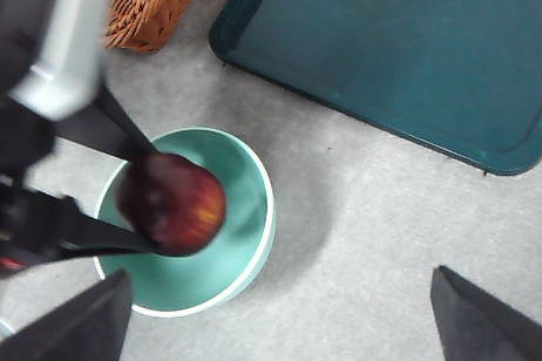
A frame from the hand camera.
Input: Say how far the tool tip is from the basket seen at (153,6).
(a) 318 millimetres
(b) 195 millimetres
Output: a
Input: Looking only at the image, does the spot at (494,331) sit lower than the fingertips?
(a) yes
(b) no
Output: a
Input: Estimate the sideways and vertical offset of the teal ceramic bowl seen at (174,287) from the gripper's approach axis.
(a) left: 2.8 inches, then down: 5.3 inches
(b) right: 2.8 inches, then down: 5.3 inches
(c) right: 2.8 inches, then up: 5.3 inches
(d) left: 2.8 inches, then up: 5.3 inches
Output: a
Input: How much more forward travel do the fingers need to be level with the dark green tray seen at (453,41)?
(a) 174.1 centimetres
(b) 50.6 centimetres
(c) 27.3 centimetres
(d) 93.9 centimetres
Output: c
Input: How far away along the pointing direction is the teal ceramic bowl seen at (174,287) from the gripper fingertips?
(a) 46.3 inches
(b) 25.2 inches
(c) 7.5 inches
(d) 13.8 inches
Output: c
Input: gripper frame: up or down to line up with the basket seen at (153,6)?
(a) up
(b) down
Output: a
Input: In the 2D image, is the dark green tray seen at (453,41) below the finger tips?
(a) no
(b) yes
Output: a
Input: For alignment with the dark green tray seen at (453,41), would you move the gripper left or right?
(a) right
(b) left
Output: a
